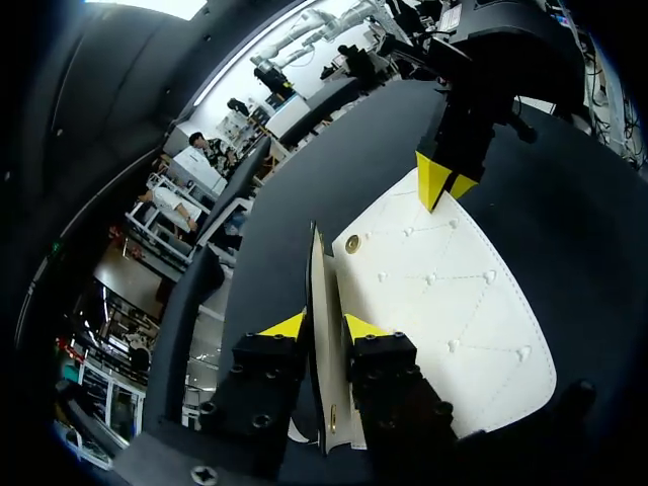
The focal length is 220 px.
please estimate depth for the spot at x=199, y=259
around 1.013 m

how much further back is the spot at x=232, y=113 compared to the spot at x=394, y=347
around 4.099 m

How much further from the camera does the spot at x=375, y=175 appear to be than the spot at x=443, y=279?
around 0.213 m

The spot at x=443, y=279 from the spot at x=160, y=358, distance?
around 1.186 m

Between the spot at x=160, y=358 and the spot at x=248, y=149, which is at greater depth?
the spot at x=248, y=149

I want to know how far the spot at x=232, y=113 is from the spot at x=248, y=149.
around 1.048 m

